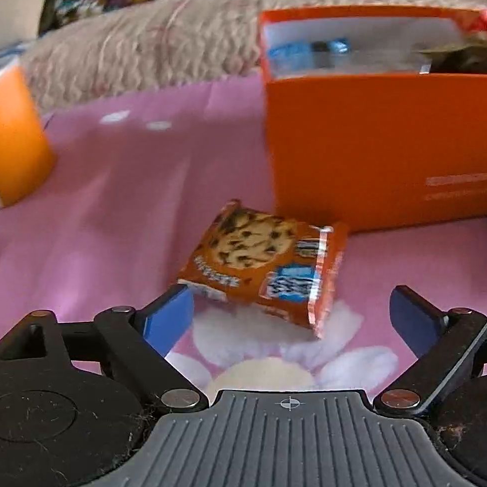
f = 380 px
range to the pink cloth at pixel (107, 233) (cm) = 24
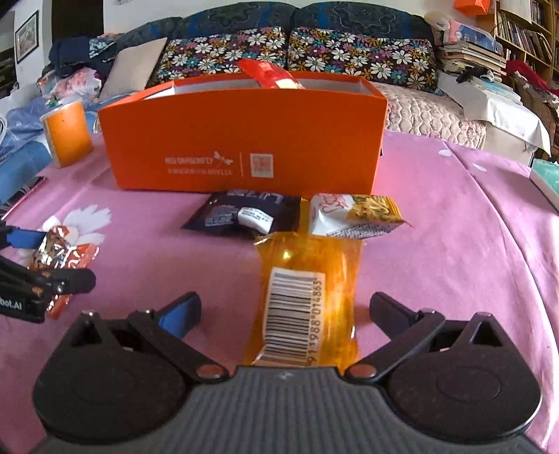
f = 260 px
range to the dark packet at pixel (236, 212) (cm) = 19
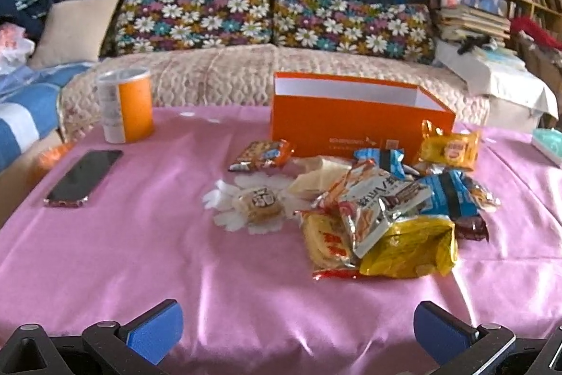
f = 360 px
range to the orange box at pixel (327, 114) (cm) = 50
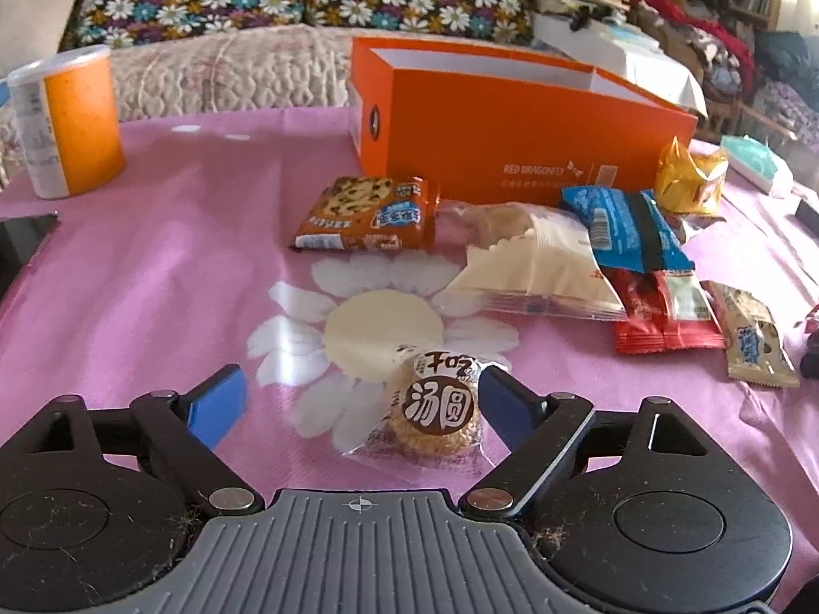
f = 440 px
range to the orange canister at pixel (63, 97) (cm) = 27
